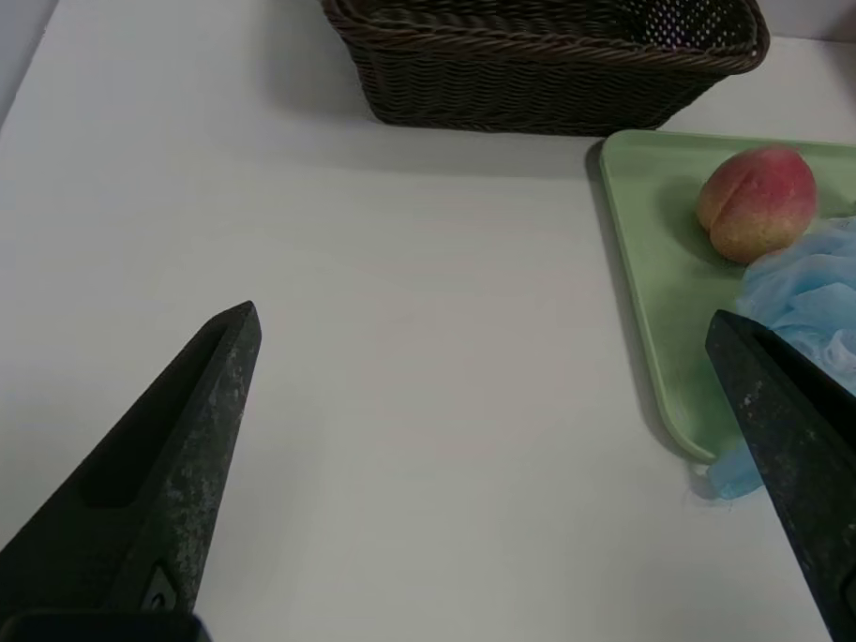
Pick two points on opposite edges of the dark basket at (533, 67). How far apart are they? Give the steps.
True size: about 25.9 cm
Edges: (357, 67), (754, 67)
Size in pixels = 754 - 357 = 397 px
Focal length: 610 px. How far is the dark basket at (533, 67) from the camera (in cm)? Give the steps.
Depth = focal length * true size / size in pixels = 610 * 25.9 / 397 = 39.8 cm
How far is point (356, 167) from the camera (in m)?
0.43
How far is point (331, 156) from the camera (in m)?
0.43
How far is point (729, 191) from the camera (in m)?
0.39
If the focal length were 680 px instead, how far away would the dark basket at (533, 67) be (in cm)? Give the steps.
Depth = focal length * true size / size in pixels = 680 * 25.9 / 397 = 44.4 cm
